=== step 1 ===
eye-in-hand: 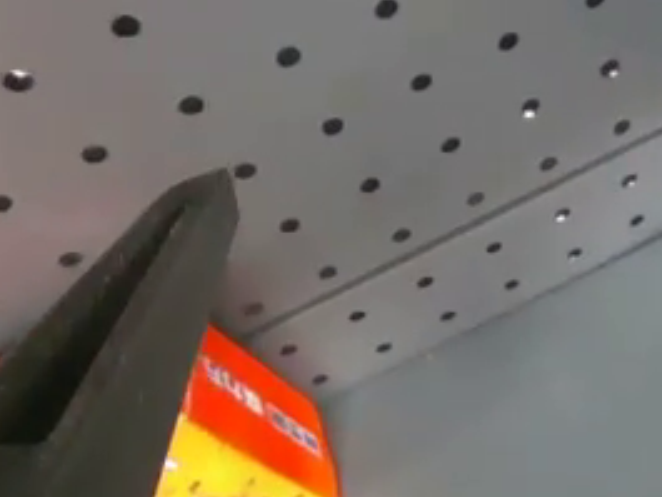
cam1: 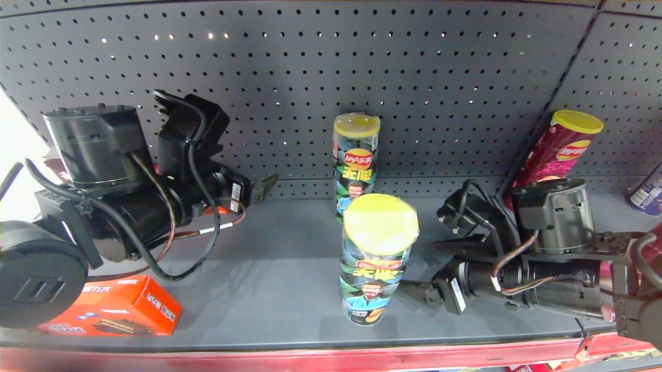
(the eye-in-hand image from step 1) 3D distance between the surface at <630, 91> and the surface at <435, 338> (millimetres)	112
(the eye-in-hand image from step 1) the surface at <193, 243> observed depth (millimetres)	113
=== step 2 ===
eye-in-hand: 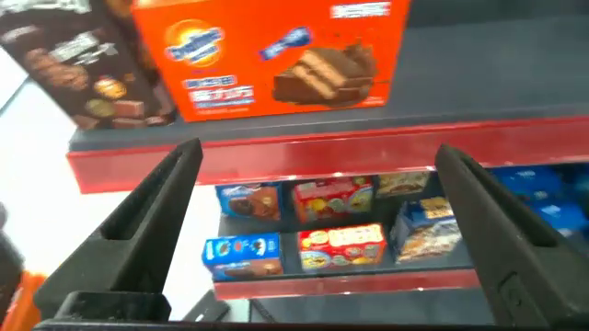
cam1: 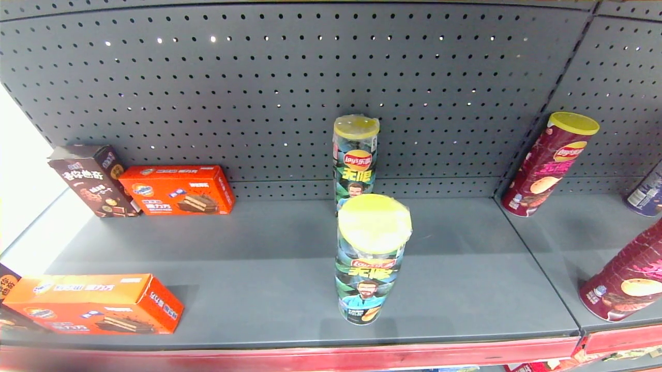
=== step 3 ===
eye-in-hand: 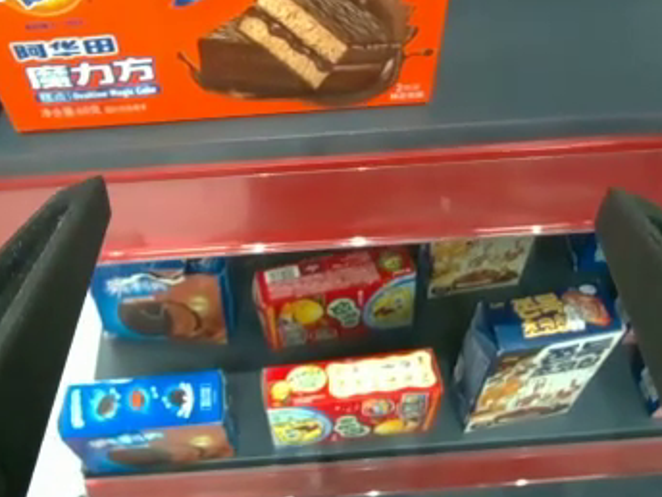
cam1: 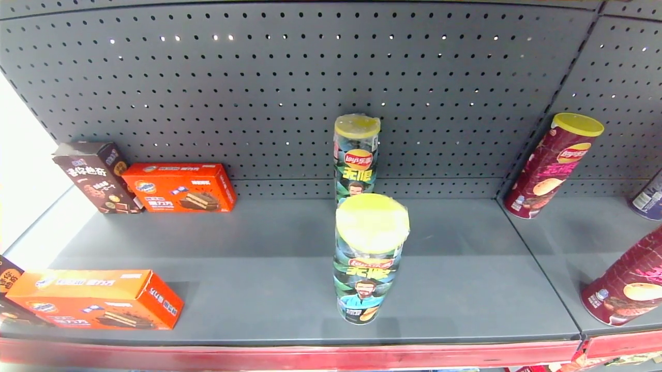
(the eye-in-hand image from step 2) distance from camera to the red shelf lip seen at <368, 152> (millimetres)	225
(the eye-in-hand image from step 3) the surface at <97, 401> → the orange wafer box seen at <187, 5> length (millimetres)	360
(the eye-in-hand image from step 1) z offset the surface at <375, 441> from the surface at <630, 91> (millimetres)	54
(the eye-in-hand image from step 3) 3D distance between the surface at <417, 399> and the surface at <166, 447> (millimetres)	198
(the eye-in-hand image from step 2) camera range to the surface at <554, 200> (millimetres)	473
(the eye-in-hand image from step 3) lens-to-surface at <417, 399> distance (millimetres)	494
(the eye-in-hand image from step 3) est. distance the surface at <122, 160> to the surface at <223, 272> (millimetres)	316
